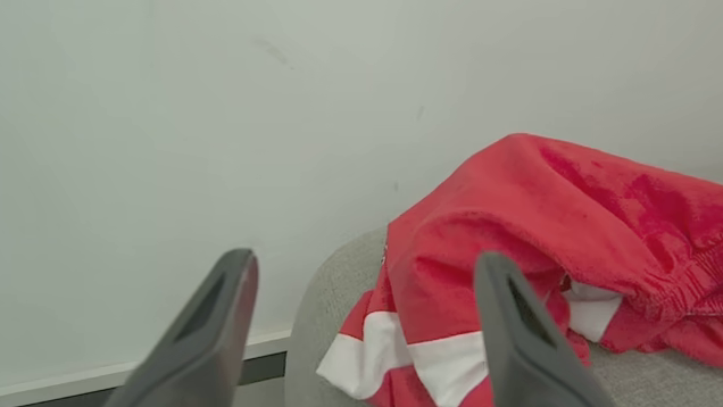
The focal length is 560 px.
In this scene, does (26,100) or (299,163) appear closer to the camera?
(26,100)

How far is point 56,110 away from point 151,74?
0.098 meters

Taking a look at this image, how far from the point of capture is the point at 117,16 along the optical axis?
52.8 cm

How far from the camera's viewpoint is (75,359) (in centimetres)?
66.9

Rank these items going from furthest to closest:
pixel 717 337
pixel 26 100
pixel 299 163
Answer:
pixel 299 163 > pixel 26 100 > pixel 717 337

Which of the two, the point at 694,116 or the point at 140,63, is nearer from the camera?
the point at 140,63

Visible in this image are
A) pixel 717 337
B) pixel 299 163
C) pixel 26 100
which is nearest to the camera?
pixel 717 337

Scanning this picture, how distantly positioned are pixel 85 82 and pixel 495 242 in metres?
0.459

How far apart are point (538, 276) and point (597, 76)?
0.504 meters

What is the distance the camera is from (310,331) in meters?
0.380

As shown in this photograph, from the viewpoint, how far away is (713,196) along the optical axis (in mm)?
252

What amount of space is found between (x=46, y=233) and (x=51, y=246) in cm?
1.6

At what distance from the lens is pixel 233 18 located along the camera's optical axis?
55.3cm

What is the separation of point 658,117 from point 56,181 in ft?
2.358

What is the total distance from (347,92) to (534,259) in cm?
40.6

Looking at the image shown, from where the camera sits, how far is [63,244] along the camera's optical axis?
0.605 meters

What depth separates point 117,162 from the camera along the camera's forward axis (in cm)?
58.3

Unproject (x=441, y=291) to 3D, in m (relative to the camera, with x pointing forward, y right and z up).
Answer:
(0.250, 0.034, -0.040)

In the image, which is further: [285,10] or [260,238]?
[260,238]

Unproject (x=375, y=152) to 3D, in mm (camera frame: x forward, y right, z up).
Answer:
(651, 12, 58)

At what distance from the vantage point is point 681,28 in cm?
67.5

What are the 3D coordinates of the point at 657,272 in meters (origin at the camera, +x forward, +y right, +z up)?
(0.239, 0.127, -0.030)

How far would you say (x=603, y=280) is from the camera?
22.7 cm
